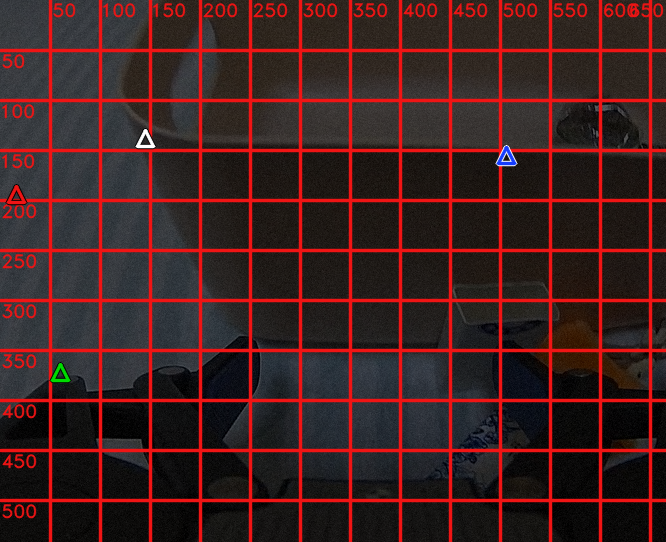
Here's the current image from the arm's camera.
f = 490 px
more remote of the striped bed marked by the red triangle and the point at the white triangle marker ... striped bed marked by the red triangle
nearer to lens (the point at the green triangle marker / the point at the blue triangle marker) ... point at the blue triangle marker
